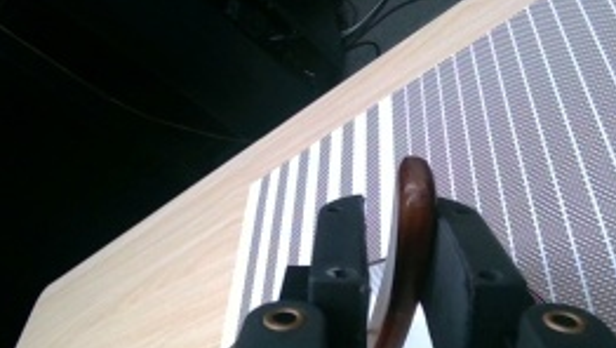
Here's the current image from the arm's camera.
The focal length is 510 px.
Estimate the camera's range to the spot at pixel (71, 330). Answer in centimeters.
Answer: Approximately 57.5 cm
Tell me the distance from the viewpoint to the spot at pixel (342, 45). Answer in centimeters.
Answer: Approximately 193.6 cm
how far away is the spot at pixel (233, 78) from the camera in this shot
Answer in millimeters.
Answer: Approximately 1642 mm
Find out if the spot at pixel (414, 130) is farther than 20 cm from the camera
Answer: Yes
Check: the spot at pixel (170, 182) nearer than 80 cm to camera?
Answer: No
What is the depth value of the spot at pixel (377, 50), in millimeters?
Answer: Approximately 1782 mm
